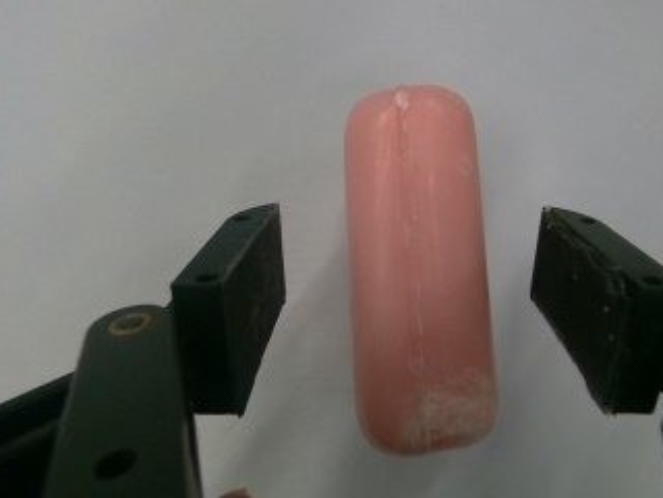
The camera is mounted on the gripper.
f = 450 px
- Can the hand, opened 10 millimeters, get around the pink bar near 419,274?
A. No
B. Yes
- A
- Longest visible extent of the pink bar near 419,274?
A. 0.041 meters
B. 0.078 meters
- B
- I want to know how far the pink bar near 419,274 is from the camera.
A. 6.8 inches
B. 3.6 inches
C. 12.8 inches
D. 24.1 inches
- B
